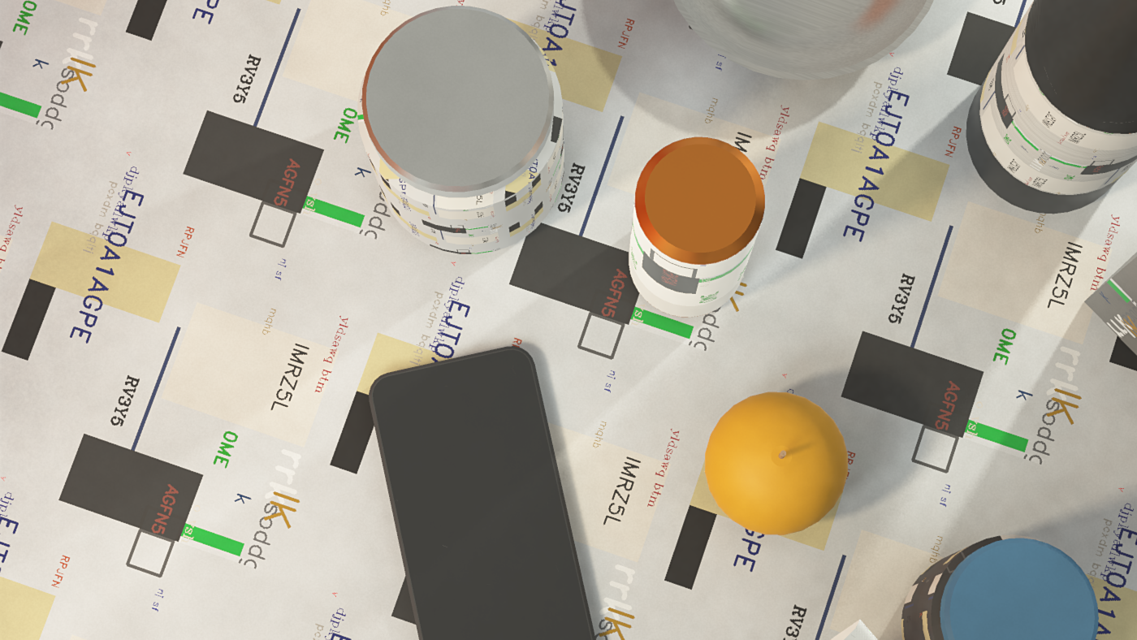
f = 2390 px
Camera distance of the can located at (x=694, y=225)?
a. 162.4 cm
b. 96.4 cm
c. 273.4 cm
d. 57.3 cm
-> b.
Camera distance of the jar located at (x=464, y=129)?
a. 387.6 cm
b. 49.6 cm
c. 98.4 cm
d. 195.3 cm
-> c.
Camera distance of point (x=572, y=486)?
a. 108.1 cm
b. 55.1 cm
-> a.
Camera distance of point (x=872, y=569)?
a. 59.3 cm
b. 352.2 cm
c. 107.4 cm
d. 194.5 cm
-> c.
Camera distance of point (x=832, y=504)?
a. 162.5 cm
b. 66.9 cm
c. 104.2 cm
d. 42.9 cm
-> c.
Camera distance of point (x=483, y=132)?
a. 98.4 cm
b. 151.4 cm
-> a.
